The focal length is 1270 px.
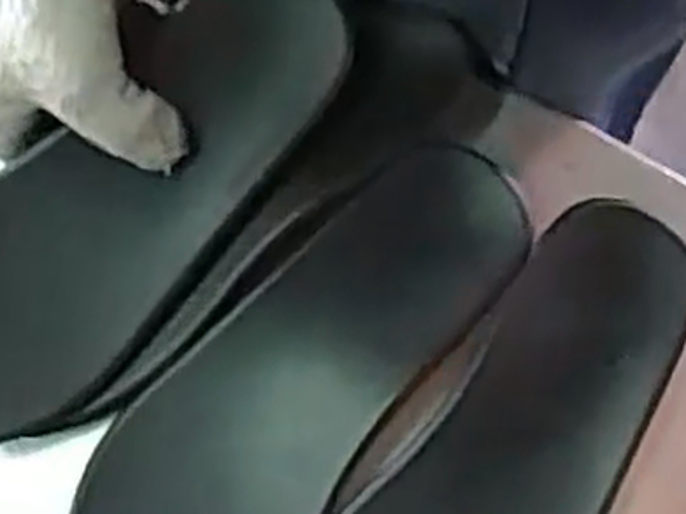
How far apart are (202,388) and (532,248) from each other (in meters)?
0.155

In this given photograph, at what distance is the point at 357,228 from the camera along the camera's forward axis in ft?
1.819

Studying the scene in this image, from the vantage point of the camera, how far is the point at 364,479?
1.755 feet

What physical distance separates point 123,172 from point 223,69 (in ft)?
0.200

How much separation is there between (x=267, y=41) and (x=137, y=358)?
0.146 m

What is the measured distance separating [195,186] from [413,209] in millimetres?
95

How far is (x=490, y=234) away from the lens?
55.5 cm

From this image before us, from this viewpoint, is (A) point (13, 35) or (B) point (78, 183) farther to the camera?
(B) point (78, 183)

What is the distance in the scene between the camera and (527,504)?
52.8 centimetres

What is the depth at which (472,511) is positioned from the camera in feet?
1.736

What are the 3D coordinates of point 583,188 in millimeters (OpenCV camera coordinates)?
(112, -32, 600)

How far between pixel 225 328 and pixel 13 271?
0.305 ft

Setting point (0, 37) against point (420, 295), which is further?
point (420, 295)

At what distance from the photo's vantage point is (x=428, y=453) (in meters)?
0.537

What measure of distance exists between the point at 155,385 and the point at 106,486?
4.7cm

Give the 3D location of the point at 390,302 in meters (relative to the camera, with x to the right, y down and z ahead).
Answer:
(0.020, 0.020, 0.550)

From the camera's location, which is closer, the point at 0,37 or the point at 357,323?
the point at 0,37

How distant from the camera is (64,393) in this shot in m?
0.528

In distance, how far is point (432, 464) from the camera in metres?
0.535

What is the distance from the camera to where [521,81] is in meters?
0.580

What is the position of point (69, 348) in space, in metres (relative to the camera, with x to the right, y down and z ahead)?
(-0.115, 0.038, 0.530)
